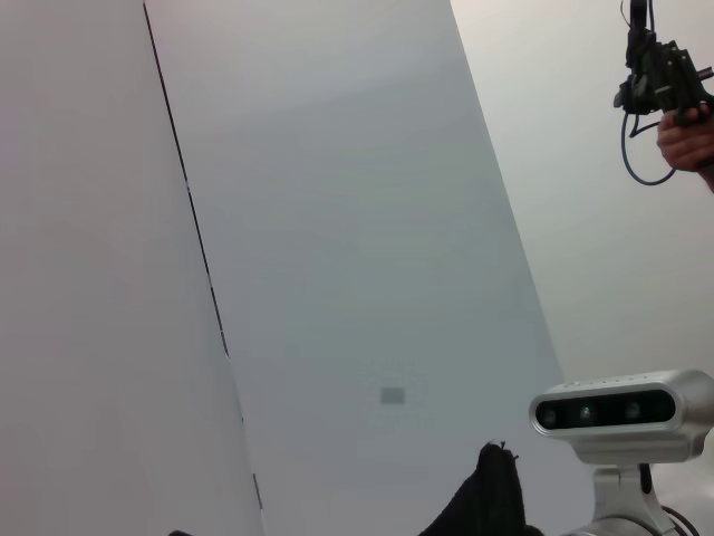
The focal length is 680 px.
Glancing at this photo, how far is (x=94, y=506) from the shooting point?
1.973 feet

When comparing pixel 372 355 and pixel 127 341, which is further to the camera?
pixel 372 355

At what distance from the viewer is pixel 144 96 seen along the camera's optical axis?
908 millimetres

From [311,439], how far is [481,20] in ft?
3.025

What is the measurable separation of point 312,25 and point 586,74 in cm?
61.6

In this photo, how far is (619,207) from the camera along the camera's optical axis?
1.236 m

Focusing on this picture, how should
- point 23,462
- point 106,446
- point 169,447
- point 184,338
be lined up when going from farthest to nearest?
point 184,338
point 169,447
point 106,446
point 23,462

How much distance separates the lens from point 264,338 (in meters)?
0.898

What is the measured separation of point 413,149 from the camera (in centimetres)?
87.3

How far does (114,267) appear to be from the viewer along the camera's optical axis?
732mm

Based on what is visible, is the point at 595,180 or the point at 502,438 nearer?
the point at 502,438

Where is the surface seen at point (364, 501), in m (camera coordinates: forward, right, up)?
(0.844, 0.018, -0.285)

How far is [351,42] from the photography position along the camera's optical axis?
2.971 feet

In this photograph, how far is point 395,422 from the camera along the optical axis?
84.4 cm

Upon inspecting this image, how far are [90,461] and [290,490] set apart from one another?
318 millimetres

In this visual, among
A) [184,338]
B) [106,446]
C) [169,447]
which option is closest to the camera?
[106,446]

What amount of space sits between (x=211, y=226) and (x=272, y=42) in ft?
0.866

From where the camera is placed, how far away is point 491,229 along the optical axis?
0.841 m

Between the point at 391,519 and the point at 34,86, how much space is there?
628 mm

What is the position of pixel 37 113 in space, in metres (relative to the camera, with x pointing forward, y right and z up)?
(0.680, -0.309, 0.157)

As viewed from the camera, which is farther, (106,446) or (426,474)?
(426,474)

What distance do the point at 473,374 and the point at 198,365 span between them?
0.337 meters

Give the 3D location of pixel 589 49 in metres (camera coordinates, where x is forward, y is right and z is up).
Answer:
(1.301, 0.455, 0.421)
